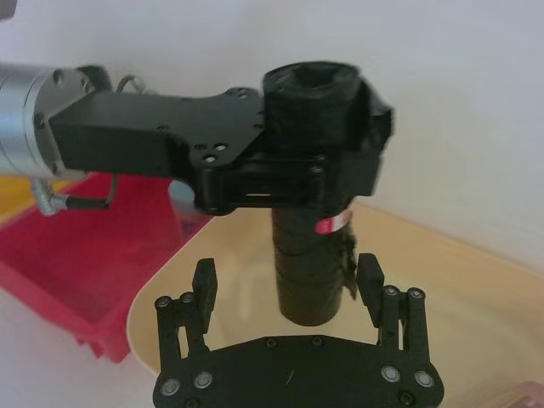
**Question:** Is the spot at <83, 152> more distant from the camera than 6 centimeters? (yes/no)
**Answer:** Yes

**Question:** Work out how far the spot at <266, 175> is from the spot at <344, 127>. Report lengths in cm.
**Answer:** 3.5 centimeters

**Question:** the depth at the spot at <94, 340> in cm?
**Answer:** 24.8 centimeters

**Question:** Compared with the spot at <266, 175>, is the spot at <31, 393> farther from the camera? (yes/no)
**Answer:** Yes

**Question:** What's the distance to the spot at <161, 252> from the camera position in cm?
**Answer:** 40.5 centimeters

